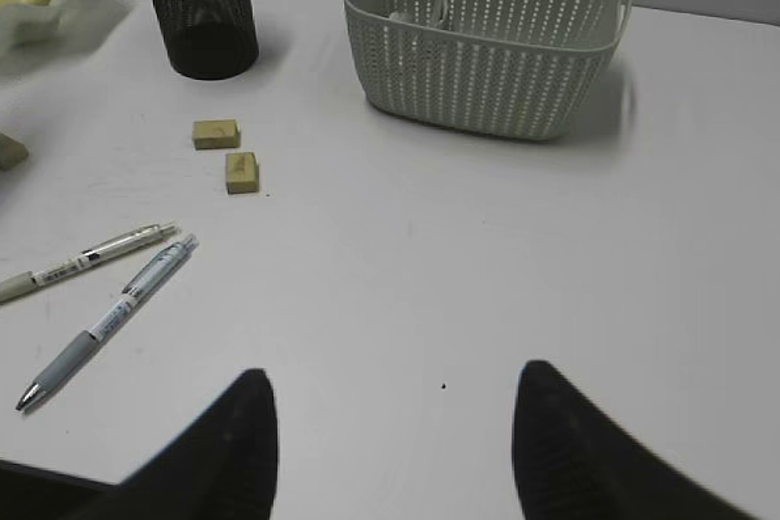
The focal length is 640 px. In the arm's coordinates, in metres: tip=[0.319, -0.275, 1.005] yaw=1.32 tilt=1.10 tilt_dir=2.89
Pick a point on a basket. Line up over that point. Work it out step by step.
Basket: at (494, 60)
Spot straight below the gripper: below the image
Gap right in the image ≈ 0.073 m
Gap up in the image ≈ 0.340 m
Image right, in the arm's axes = (cos(yaw), sin(yaw)) = (cos(1.32), sin(1.32)) = (0.248, 0.969)
Image up, in the arm's axes = (-sin(yaw), cos(yaw)) = (-0.969, 0.248)
Move = gap right × image right + gap up × image up = 0.073 × (0.248, 0.969) + 0.340 × (-0.969, 0.248) = (-0.311, 0.155) m
Target = tip + move = (0.319, -0.275) + (-0.311, 0.155) = (0.008, -0.120) m
Length of the move = √((-0.311)² + 0.155²) = 0.347 m
Lined up to begin with (within 0.02 m)? 0.347 ≥ 0.02, so no
